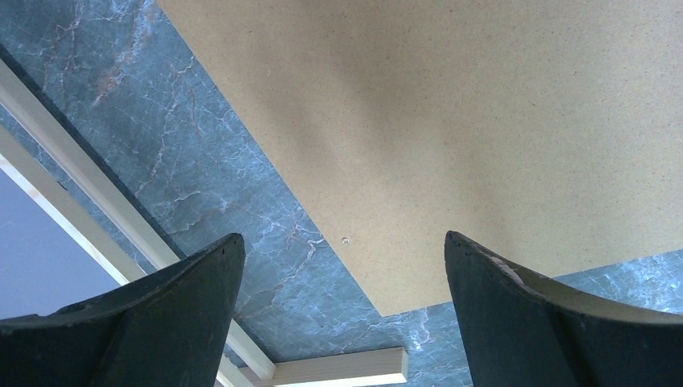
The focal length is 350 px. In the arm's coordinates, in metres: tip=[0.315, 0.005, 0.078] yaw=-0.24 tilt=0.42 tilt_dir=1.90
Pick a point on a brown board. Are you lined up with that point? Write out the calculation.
Brown board: pixel (470, 117)
Where the gripper would land: (369, 170)
Offset right in the image: about 0.051 m
Offset up in the image: about 0.035 m
Image right, in the arm's axes = (cos(yaw), sin(yaw)) = (cos(-0.24), sin(-0.24)) = (0.971, -0.238)
Image up, in the arm's axes = (-sin(yaw), cos(yaw)) = (0.238, 0.971)
Move = offset right * image right + offset up * image up = 0.051 * (0.971, -0.238) + 0.035 * (0.238, 0.971) = (0.058, 0.022) m
Target = tip + move = (0.315, 0.005) + (0.058, 0.022) = (0.373, 0.027) m
Length of the move = sqrt(0.058^2 + 0.022^2) = 0.062 m
Lined up (within 0.02 m)? 0.062 >= 0.02, so no
